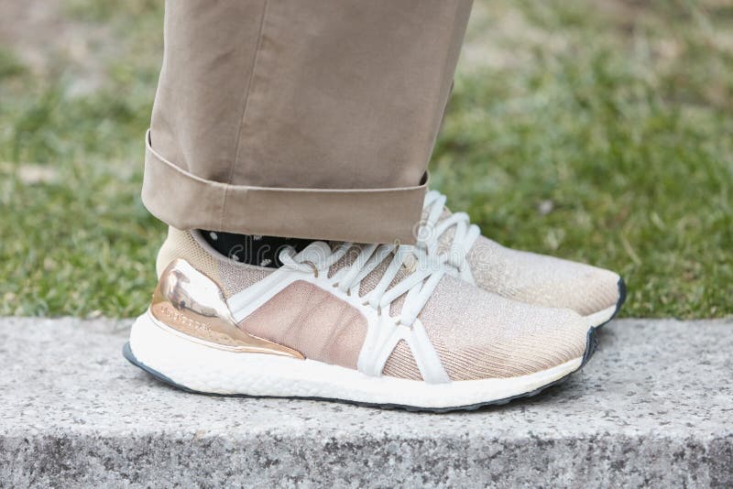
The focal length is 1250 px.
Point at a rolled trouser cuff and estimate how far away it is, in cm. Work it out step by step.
Position in the image: (279, 208)
Edges: (142, 191), (417, 222)
Apparent span = sqrt((417 - 142)^2 + (222 - 191)^2) = 277 px
Actual span ≈ 16.2 cm
Distance from the camera = focal length * actual span / apparent span = 1250 * 16.2 / 277 = 73.1 cm
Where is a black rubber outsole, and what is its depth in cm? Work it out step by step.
Position in the image: (587, 353)
Edges: (129, 361), (587, 361)
Apparent span = 587 - 129 = 458 px
Actual span ≈ 27.7 cm
Distance from the camera = focal length * actual span / apparent span = 1250 * 27.7 / 458 = 75.6 cm
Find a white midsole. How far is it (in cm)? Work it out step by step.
Position in the image: (310, 374)
Edges: (134, 353), (577, 367)
Apparent span = sqrt((577 - 134)^2 + (367 - 353)^2) = 443 px
Actual span ≈ 27.5 cm
Distance from the camera = focal length * actual span / apparent span = 1250 * 27.5 / 443 = 77.6 cm
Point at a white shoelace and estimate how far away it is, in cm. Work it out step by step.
Position in the image: (366, 265)
Edges: (280, 252), (434, 288)
Apparent span = sqrt((434 - 280)^2 + (288 - 252)^2) = 158 px
Actual span ≈ 9.8 cm
Distance from the camera = focal length * actual span / apparent span = 1250 * 9.8 / 158 = 77.5 cm
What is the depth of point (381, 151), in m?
0.728
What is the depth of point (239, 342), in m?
0.776
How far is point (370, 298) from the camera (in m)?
0.768
